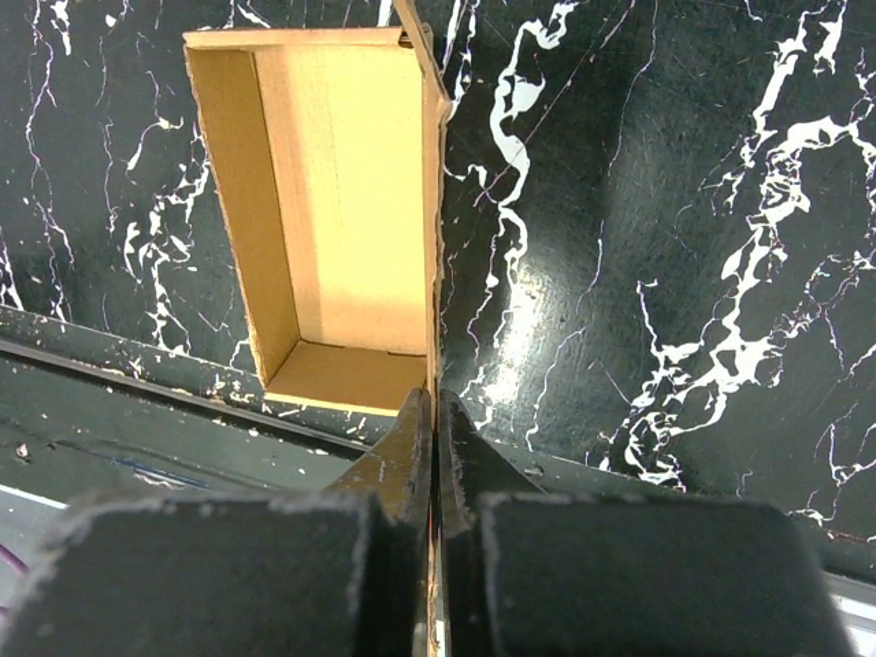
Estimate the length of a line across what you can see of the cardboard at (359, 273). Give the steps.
Actual span ≈ 18.3 cm
Edge pixels: (306, 31), (391, 414)
Span in the image = √((391 − 306)² + (414 − 31)²) = 392 px
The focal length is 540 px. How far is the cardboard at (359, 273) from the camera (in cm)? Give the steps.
Distance = focal length × actual span ÷ span in the image = 540 × 18.3 ÷ 392 = 25.2 cm
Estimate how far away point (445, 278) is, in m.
0.311
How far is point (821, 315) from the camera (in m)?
0.279
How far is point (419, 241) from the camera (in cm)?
28.8
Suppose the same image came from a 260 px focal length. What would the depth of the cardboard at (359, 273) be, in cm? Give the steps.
Distance = focal length × actual span ÷ span in the image = 260 × 18.3 ÷ 392 = 12.1 cm
